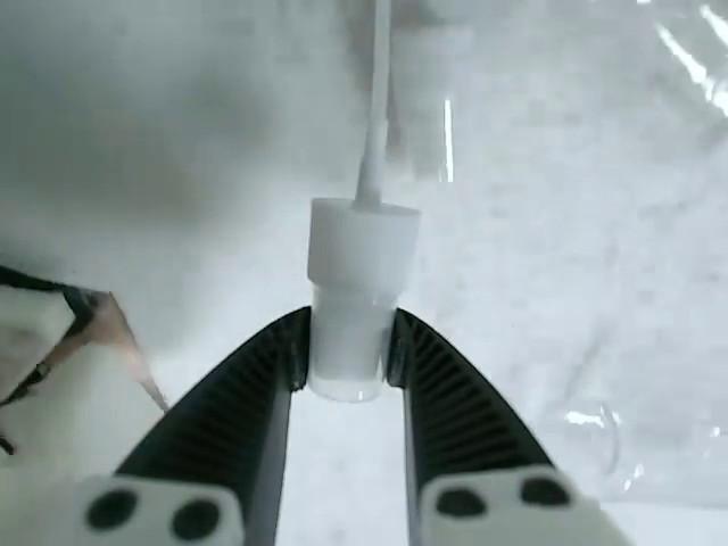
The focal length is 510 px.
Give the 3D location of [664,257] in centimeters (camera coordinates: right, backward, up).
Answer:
(10.9, -19.3, 0.6)

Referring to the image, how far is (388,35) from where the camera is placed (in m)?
0.149

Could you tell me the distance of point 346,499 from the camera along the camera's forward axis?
8.40 inches

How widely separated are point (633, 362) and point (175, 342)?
0.177 m

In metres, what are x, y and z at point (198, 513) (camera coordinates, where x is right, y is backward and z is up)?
(-0.025, -0.073, -0.034)

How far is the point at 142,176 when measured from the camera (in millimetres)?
153

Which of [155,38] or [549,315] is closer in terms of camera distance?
[155,38]

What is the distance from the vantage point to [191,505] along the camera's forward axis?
0.241 feet

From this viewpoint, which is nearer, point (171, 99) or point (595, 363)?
point (171, 99)

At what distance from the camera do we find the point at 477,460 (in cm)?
8.8

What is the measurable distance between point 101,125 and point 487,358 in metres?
0.149

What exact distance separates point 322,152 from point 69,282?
0.093 metres

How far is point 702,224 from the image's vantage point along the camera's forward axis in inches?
7.49

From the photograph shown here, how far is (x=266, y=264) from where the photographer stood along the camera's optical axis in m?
0.169

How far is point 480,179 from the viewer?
16.9 cm

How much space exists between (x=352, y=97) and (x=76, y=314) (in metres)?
0.121

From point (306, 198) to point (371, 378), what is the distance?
0.064 meters

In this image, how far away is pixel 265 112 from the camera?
0.151 m

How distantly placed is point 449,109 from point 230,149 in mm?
68

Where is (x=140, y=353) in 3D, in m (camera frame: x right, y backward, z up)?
(-0.086, -0.190, -0.029)

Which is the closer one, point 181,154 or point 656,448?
point 181,154
